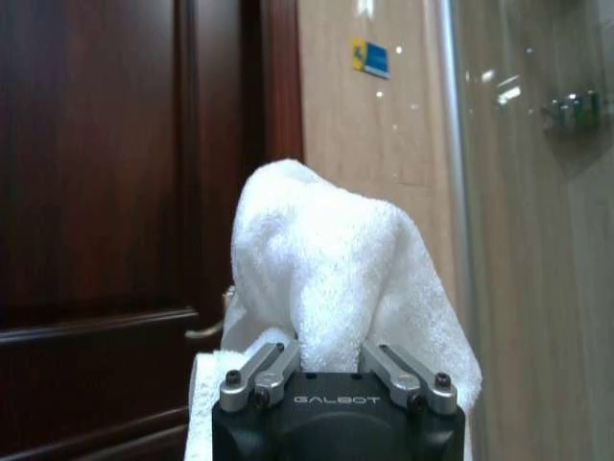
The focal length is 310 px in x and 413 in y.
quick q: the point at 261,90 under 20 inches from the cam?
no
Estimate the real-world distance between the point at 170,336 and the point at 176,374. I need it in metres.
About 0.059 metres apart.
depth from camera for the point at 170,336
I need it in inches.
Depth: 25.2 inches.
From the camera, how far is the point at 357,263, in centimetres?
It's about 18.2 centimetres away.
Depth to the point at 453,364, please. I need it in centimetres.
20.7 centimetres or so.
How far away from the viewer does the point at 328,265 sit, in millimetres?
The point at 328,265 sits about 182 millimetres away.
